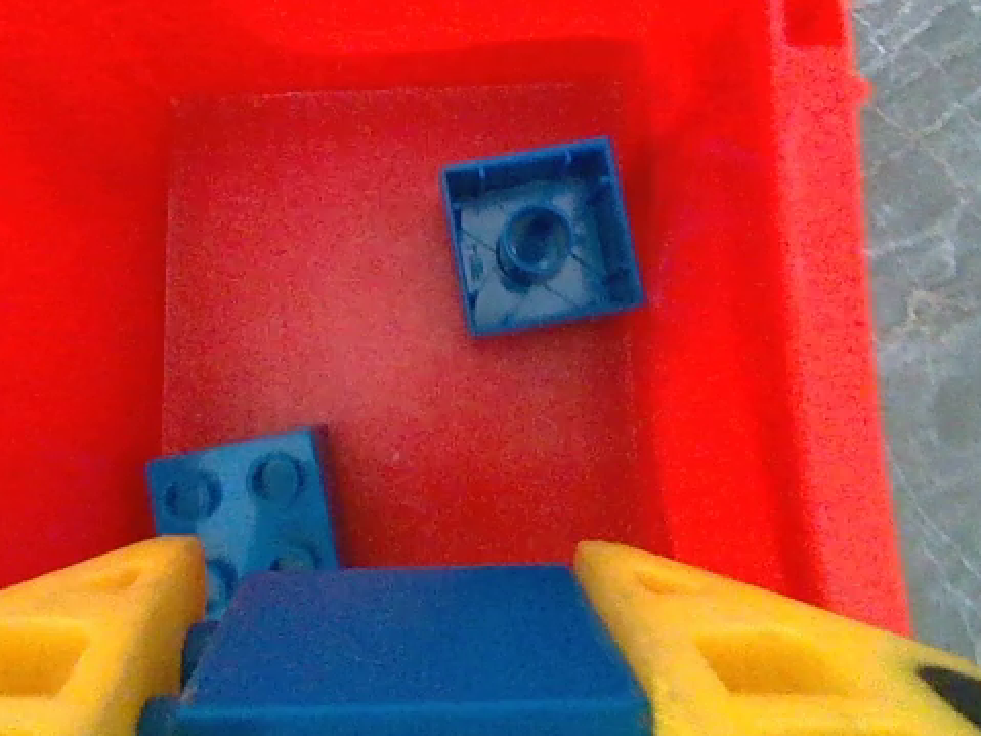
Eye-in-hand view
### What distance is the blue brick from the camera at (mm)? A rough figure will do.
62 mm

